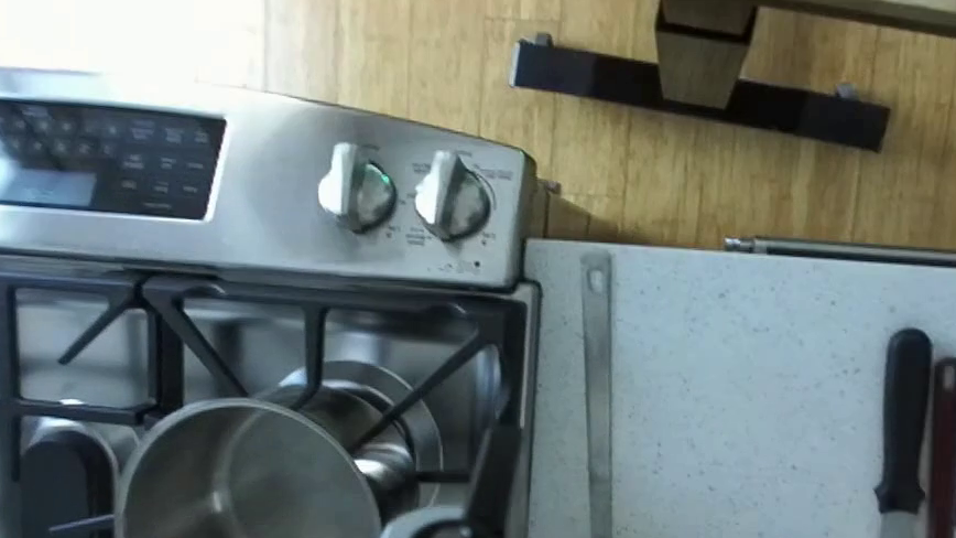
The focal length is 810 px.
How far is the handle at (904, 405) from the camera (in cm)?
59.1
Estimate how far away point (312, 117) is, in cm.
58.7
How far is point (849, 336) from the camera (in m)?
0.582
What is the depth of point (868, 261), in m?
0.577
